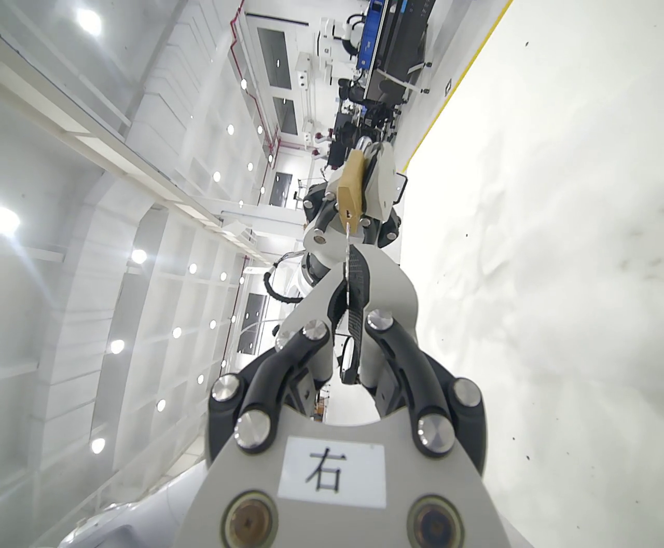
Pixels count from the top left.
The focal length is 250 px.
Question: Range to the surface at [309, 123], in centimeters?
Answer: 674.3 cm, roughly.

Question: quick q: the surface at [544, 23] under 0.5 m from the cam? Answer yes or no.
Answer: yes

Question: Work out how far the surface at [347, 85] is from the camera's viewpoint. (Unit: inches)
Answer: It's about 157.4 in away.

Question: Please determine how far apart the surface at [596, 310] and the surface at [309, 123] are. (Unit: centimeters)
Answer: Estimated: 769.5 cm.

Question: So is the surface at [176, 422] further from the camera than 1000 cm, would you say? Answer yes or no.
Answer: no

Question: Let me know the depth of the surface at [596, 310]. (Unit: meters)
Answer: 0.170 m from the camera.

